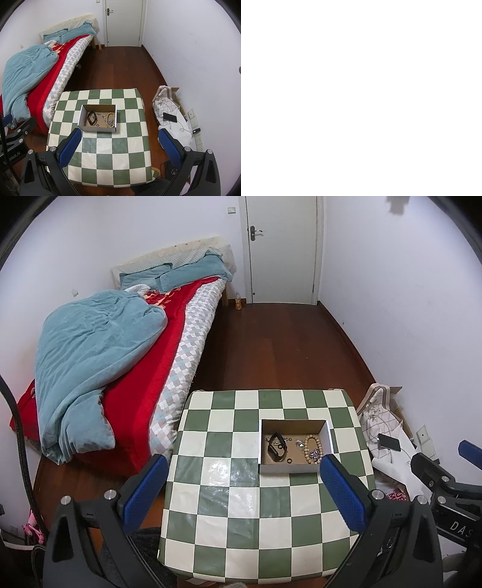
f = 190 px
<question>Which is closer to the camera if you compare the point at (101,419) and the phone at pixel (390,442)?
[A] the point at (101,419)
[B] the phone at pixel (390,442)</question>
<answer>[A]</answer>
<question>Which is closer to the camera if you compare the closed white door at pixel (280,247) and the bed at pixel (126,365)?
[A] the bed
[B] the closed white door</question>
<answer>[A]</answer>
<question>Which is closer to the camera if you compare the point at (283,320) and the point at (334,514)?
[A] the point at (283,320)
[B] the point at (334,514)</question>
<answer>[B]</answer>
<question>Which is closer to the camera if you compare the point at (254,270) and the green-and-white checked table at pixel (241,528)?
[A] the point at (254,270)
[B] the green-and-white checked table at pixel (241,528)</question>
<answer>[B]</answer>
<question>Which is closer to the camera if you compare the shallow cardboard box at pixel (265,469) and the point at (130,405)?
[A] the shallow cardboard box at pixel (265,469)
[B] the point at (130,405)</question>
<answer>[A]</answer>
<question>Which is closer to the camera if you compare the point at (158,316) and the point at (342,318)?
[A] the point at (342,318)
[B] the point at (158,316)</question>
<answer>[B]</answer>
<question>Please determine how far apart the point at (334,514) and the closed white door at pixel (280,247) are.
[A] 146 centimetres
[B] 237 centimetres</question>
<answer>[B]</answer>
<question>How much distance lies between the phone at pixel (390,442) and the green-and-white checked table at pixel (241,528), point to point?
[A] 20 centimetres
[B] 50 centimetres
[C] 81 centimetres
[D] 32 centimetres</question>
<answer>[C]</answer>
